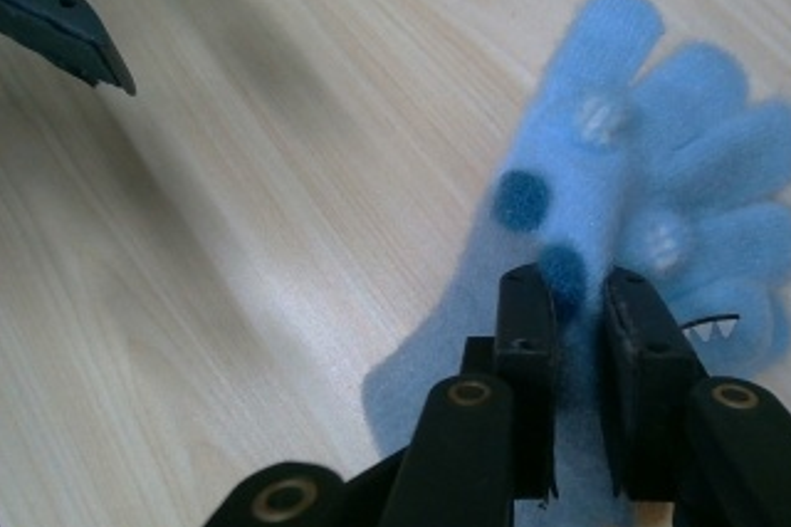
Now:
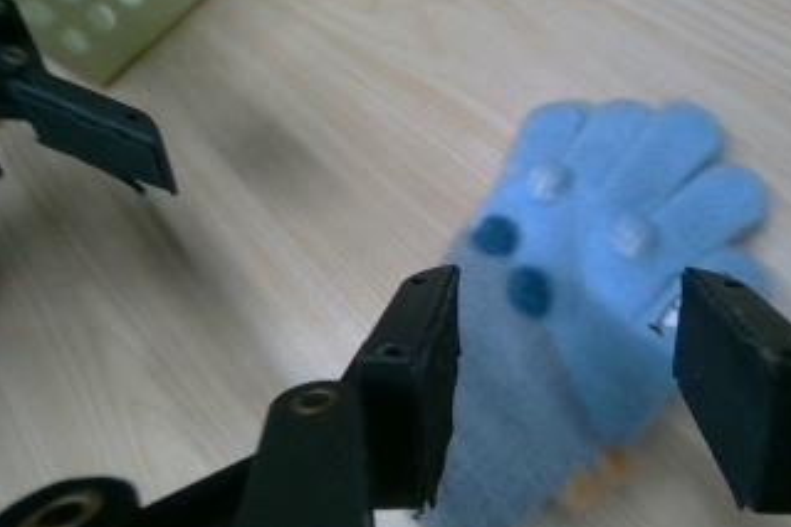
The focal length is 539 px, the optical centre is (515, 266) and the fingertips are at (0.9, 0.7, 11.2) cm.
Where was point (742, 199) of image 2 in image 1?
[788, 240]
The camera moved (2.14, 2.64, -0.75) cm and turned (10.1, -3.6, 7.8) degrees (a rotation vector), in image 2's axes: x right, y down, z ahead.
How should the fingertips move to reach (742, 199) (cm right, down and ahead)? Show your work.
In image 1: (788, 240)
Lens distortion: small
Corrected for the turn = (788, 240) rotated by (-10.1, 3.6, -7.8) degrees = (832, 295)
Disparity in y = 295 − 199 = 96 px
Pixels from centre = 295 − 266 = 29 px
Depth = (focal length × move down − pixels from centre × move ahead) / disparity = (539 × 2.64 − 29 × (-0.75)) / 96 = (1422.96 − (-21.75)) / 96 = 1444.71 / 96 = 15.0 cm
Right of the camera = (x − centre x) × depth / focal length = (742 − 515) × 15.0 / 539 = 6.3 cm
Down from the camera = (y − centre y) × depth / focal length = (199 − 266) × 15.0 / 539 = -1.9 cm
From the fingertips = (right, down, depth) − fingertips = (6.3, -1.9, 15.0) − (0.9, 0.7, 11.2) = (5.4, -2.6, 3.8) cm
Would the fingertips close on that exact spot? no
